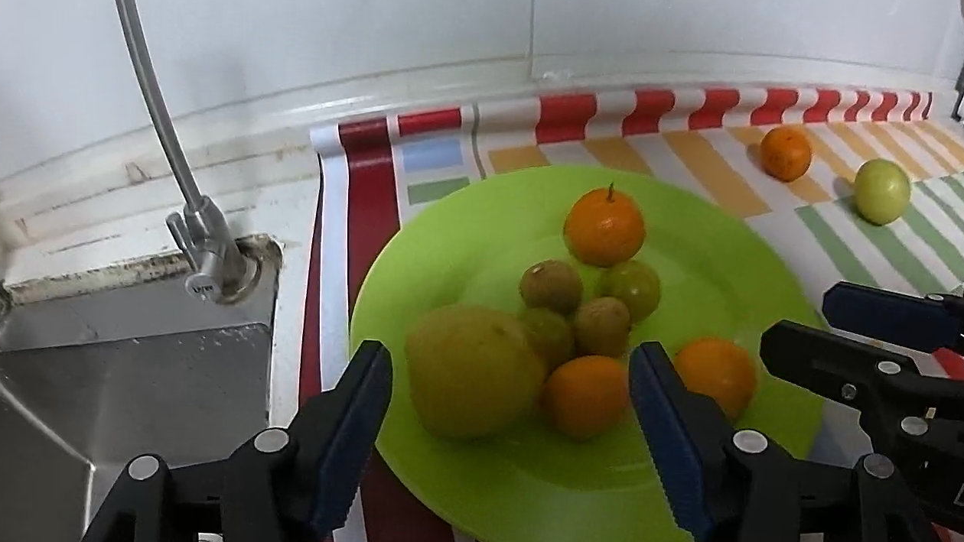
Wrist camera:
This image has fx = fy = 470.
Scanning the photo from top to bottom, which of the large yellow-green round fruit @ <475, 371> or the small orange fruit @ <602, 229> would you reach last? Answer: the large yellow-green round fruit
If you set aside whichever of the large yellow-green round fruit @ <475, 371> and the small orange fruit @ <602, 229> is farther from the camera, is the small orange fruit @ <602, 229> what remains? Answer: no
In pixel coordinates where y counts downward from the top row, which of the small orange fruit @ <602, 229> or the large yellow-green round fruit @ <475, 371> has the smaller y value? Answer: the small orange fruit
